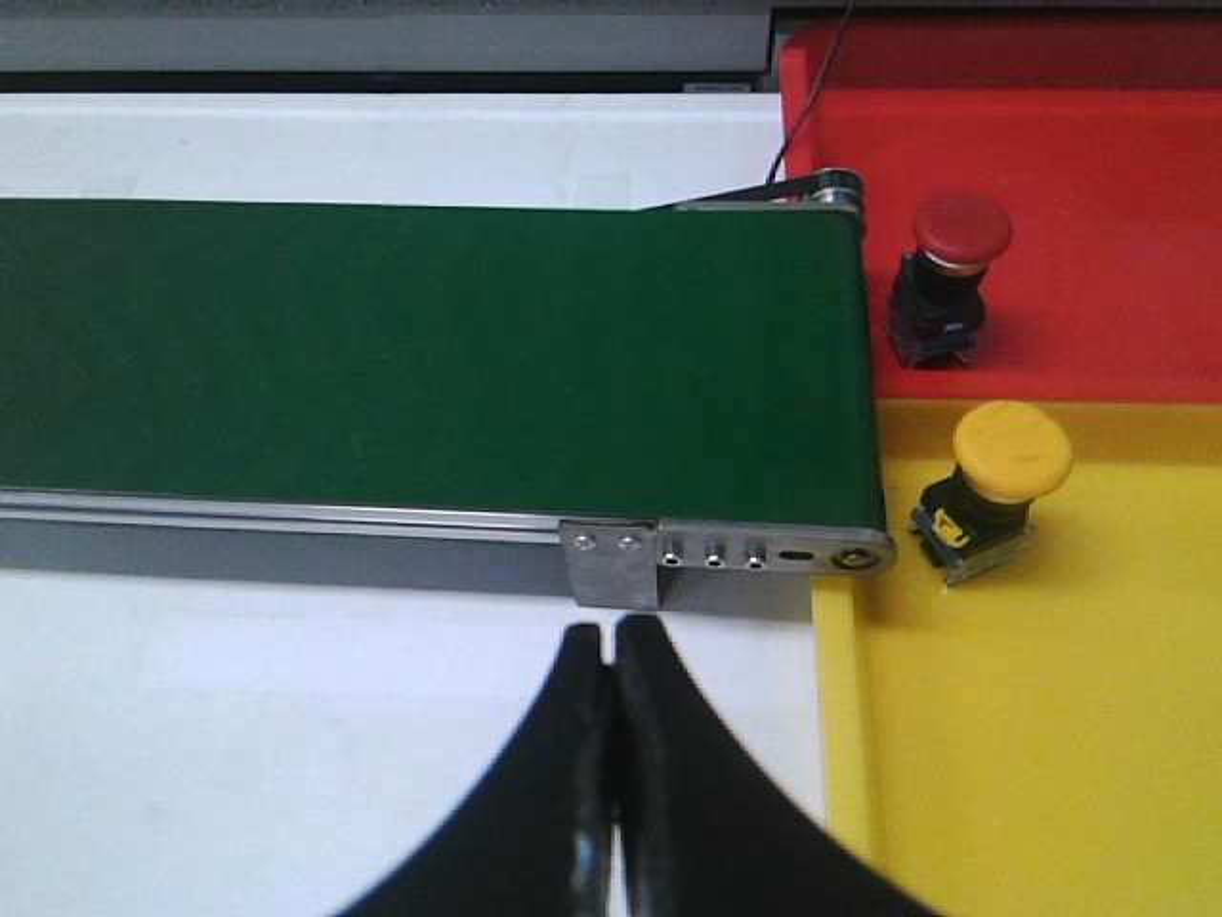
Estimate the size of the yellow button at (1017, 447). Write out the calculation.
Real span ≈ 3.8 cm
Edges: (964, 474), (1061, 426)
Span in the image = √((1061 - 964)² + (474 - 426)²) = 108 px
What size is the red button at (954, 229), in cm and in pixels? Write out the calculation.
Real span ≈ 3.7 cm
Edges: (913, 229), (1012, 229)
Span in the image = 1012 - 913 = 99 px
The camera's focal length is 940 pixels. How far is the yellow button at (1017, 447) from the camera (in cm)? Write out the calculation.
Distance from the camera = focal length × real span / span in the image = 940 × 3.8 / 108 = 33.1 cm
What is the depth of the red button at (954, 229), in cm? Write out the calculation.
Distance from the camera = focal length × real span / span in the image = 940 × 3.7 / 99 = 35.1 cm
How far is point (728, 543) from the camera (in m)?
0.320
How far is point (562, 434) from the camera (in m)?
0.341
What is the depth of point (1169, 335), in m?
0.435
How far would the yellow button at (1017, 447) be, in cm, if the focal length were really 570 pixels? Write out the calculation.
Distance from the camera = focal length × real span / span in the image = 570 × 3.8 / 108 = 20.1 cm
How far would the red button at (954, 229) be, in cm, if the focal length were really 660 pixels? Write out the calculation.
Distance from the camera = focal length × real span / span in the image = 660 × 3.7 / 99 = 24.7 cm
